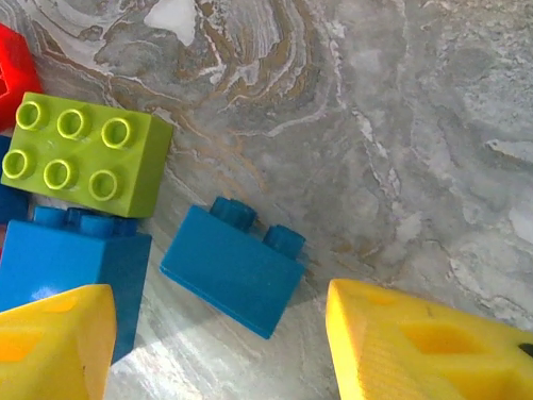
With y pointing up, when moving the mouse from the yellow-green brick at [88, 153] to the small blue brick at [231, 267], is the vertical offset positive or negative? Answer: negative
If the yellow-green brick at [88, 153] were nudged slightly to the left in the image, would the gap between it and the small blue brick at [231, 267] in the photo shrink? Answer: no
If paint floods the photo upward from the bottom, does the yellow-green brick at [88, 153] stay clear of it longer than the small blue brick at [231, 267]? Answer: yes
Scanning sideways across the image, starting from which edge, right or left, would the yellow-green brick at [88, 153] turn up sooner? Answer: left
